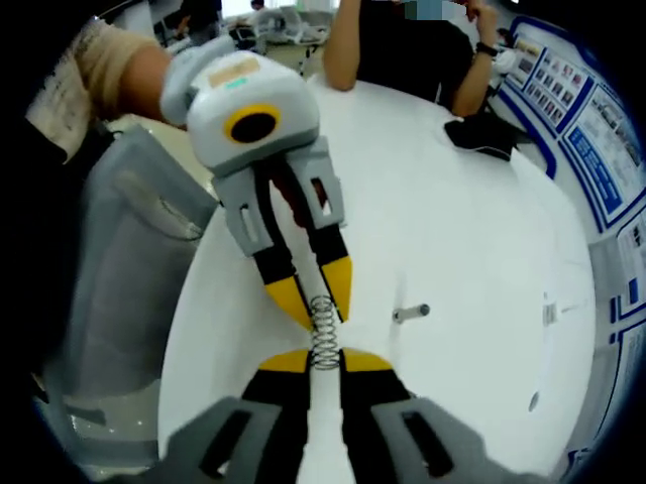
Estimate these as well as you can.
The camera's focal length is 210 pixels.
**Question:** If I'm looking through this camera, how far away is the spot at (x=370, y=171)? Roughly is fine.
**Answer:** I'd estimate 30cm.

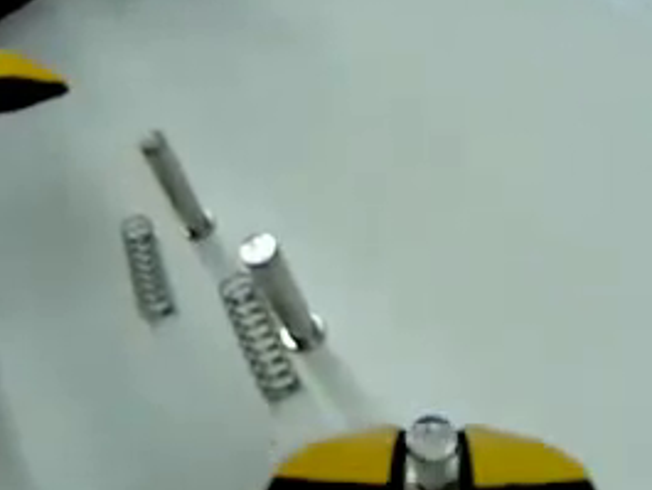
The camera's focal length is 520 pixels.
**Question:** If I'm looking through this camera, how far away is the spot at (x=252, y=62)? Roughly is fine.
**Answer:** I'd estimate 33cm.

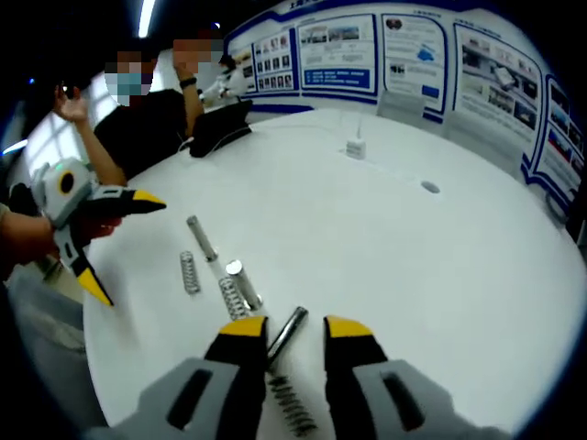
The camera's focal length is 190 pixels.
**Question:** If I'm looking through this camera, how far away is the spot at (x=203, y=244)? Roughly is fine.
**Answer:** I'd estimate 18cm.

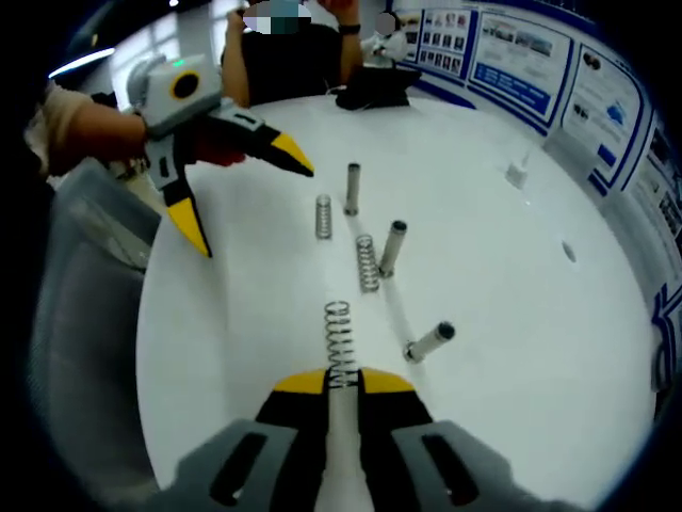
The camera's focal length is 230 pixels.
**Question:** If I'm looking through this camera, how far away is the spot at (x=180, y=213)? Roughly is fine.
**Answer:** I'd estimate 12cm.

